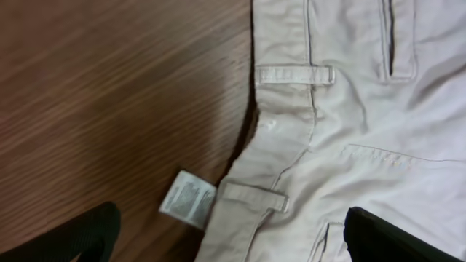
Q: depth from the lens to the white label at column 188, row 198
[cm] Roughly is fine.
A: In camera coordinates, the white label at column 188, row 198 has a depth of 19 centimetres.
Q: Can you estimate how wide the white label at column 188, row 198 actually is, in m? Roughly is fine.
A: The true width of the white label at column 188, row 198 is 0.04 metres.
